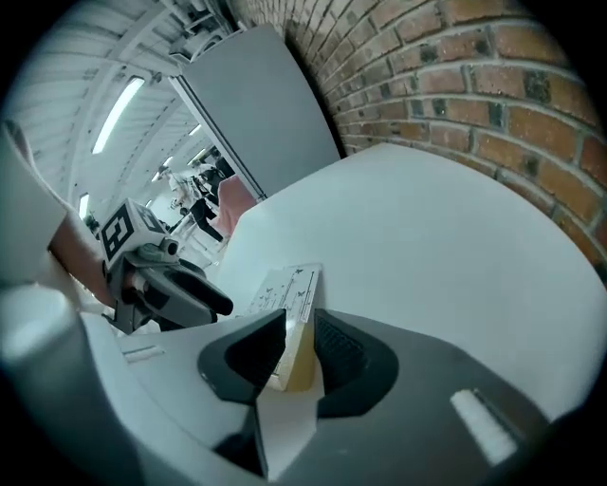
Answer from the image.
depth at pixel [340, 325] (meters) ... 0.08
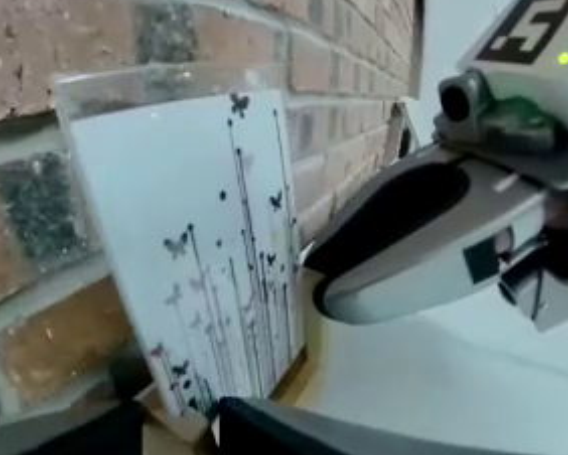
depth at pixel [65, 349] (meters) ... 0.10
